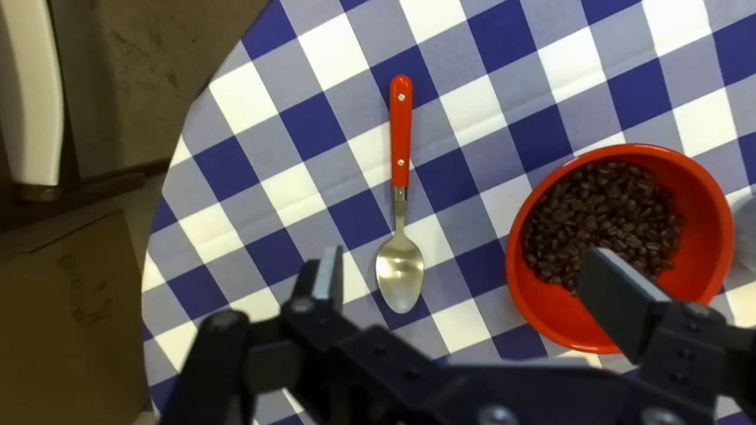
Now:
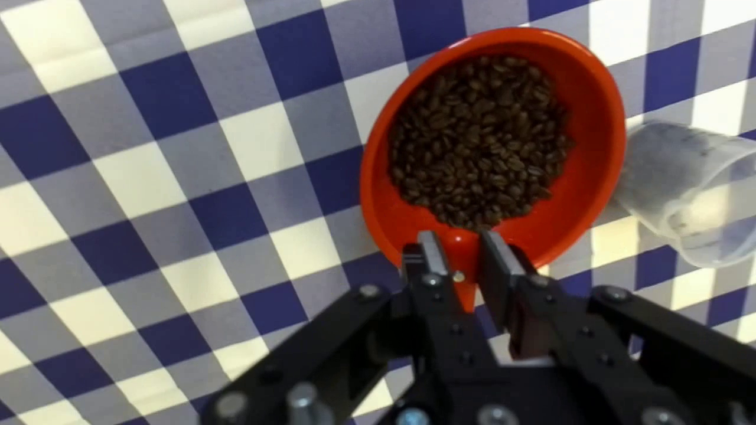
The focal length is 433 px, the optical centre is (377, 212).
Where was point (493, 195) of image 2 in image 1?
hidden
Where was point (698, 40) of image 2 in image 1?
out of view
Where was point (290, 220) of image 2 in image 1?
[447, 303]
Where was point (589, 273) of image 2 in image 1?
hidden
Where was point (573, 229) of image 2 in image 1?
[702, 294]
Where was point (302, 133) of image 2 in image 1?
[451, 235]
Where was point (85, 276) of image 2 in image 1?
hidden
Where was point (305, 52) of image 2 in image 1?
[450, 178]
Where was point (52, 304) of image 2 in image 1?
hidden
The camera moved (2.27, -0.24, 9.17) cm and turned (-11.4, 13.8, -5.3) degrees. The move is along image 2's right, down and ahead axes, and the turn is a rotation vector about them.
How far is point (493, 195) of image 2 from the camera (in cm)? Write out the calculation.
Match in image 1: hidden, so can't triangulate
Estimated depth ≈ 30.4 cm
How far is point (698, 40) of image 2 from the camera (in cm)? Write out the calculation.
Match in image 1: out of view, so can't triangulate
Estimated depth ≈ 29.3 cm
